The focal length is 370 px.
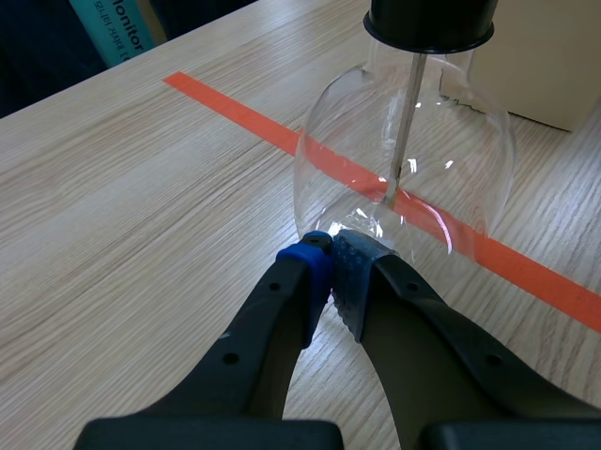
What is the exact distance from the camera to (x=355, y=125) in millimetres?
132

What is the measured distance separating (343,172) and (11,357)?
0.184 m

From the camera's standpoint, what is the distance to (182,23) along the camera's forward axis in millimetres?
426

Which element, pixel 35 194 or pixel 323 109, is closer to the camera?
pixel 323 109

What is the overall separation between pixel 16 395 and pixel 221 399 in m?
0.169

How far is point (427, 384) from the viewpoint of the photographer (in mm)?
78

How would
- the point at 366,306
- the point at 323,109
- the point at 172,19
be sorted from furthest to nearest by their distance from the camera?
1. the point at 172,19
2. the point at 323,109
3. the point at 366,306

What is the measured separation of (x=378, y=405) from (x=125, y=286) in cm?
14.3

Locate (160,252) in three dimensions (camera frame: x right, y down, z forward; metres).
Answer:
(-0.083, 0.011, 0.212)

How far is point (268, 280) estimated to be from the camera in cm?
9.4

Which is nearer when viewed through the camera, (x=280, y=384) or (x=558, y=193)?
(x=280, y=384)

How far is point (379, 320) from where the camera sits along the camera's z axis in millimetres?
98

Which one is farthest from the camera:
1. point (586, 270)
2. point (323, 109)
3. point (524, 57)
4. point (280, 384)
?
point (524, 57)

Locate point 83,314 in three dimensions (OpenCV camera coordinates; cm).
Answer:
(-11.5, 4.3, 19.1)

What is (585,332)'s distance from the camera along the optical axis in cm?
16.7

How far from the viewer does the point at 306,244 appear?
11.5 centimetres

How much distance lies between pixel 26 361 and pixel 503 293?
23.6cm

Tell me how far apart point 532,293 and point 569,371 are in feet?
0.124

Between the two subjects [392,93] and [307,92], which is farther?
[307,92]

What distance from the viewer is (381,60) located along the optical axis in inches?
4.52

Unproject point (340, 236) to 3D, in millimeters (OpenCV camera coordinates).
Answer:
(12, 1, 120)

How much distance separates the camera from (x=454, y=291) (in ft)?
0.603

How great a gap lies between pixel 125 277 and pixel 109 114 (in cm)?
17.2
